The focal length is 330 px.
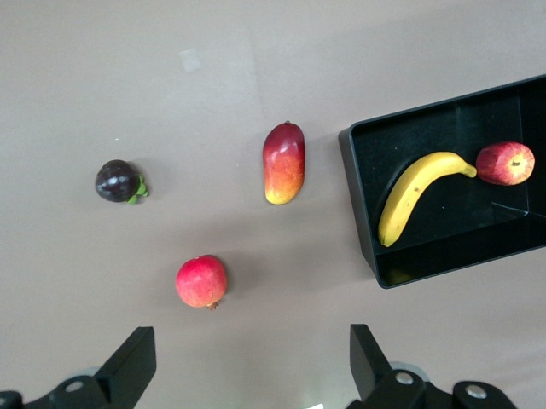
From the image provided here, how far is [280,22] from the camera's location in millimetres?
483

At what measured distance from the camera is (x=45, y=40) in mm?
470

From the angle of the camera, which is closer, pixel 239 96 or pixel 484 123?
pixel 239 96

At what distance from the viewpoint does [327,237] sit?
558mm

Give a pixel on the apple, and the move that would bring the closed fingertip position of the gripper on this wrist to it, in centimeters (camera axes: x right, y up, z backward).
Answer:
(505, 163), offset (35.3, 13.0, -32.5)

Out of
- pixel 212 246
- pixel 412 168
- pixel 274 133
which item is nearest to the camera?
pixel 274 133

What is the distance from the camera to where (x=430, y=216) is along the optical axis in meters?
0.56

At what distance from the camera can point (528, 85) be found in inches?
18.97

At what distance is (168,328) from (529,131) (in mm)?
682

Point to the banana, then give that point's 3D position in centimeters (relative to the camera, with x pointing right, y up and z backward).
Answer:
(414, 194), at (21.1, 2.1, -50.3)

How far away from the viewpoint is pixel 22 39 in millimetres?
468

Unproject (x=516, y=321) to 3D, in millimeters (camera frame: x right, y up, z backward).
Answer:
(452, -213, -615)

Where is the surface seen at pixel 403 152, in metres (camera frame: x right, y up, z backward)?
(0.209, 0.090, -0.536)

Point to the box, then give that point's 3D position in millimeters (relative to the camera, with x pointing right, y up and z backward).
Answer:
(357,182), at (114, 35, -460)

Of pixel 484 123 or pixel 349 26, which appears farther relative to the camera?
pixel 484 123

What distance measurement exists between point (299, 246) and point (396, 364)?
0.27 m

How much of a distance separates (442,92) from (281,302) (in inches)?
17.13

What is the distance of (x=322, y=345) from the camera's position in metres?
0.60

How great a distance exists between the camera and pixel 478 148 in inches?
21.36

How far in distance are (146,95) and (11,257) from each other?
0.35m
